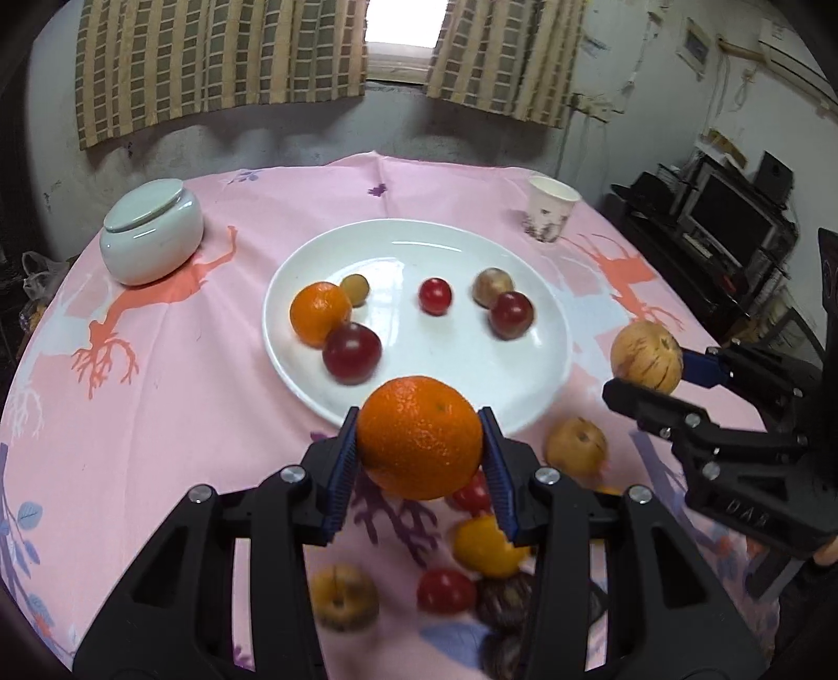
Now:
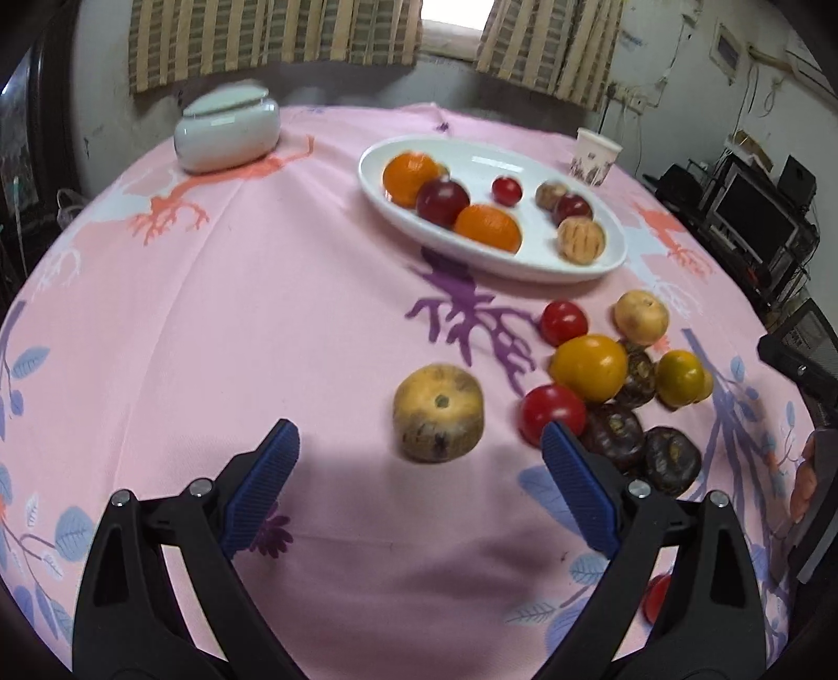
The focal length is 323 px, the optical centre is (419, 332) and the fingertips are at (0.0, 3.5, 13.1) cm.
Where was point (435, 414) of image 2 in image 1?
[333, 613]
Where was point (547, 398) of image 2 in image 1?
[440, 584]
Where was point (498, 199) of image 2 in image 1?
[425, 309]
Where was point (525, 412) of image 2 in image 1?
[421, 589]
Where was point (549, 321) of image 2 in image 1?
[458, 495]
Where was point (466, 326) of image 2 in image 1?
[369, 512]
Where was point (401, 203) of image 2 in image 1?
[310, 344]
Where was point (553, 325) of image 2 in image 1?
[462, 498]
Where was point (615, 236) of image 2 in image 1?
[560, 338]
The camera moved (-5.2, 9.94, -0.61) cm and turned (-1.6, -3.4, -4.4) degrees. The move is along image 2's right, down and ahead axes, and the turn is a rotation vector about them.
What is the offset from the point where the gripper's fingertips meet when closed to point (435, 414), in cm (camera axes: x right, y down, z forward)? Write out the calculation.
Match in image 1: (333, 613)
Lens distortion: too large to triangulate
Depth ≈ 12.0 cm
Right of the camera = (x − centre x) × depth / focal length = (435 − 419) × 12.0 / 323 = 0.6 cm
Down from the camera = (y − centre y) × depth / focal length = (414 − 332) × 12.0 / 323 = 3.0 cm
Offset = (right, down, depth) − fingertips = (0.6, 3.0, 12.0) − (0.0, 3.5, 13.1) = (0.6, -0.5, -1.1) cm
Between the fingers? yes
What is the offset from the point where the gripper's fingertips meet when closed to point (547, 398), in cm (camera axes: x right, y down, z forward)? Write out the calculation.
Match in image 1: (440, 584)
Lens distortion: too large to triangulate
Depth ≈ 13.6 cm
Right of the camera ≈ 5.8 cm
Down from the camera ≈ 3.0 cm
Offset = (right, down, depth) − fingertips = (5.8, 3.0, 13.6) − (0.0, 3.5, 13.1) = (5.8, -0.5, 0.5) cm
Between the fingers? no
